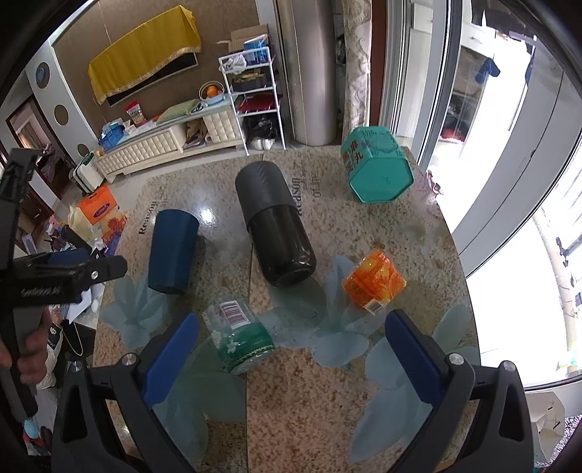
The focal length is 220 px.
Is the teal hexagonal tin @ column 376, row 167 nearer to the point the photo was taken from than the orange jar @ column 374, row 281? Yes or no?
no
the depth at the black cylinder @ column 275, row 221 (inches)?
It's about 10.5 in away.
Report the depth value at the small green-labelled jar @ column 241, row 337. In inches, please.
About 8.2 in.
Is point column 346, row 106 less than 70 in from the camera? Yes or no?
yes
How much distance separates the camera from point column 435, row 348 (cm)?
Around 7.2 cm.
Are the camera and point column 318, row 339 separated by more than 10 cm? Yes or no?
yes
